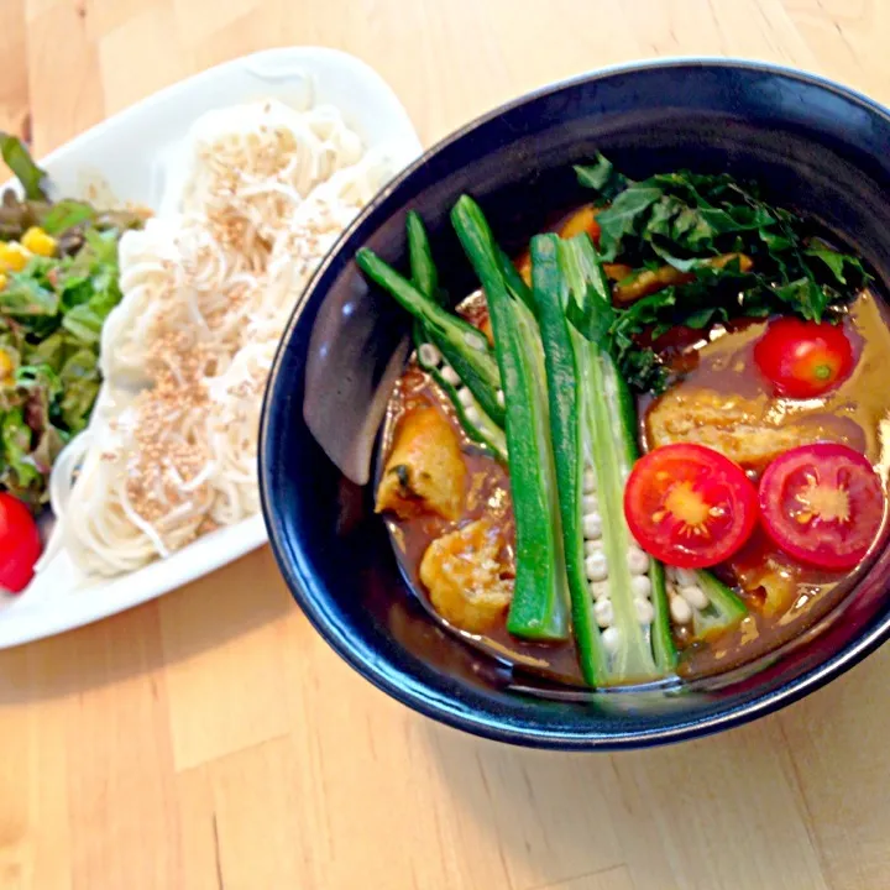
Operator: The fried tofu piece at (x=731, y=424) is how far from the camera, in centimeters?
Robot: It's roughly 29.4 centimeters from the lens.
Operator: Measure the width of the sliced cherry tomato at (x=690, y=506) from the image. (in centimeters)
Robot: My estimate is 2.8 centimeters.
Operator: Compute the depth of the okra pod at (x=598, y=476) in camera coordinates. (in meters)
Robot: The camera is 0.296 meters from the okra pod at (x=598, y=476).
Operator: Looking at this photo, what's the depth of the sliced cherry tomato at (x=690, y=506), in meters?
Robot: 0.279 meters or so.
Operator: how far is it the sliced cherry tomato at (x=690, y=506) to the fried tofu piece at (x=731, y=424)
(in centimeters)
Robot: Close to 2.5 centimeters.
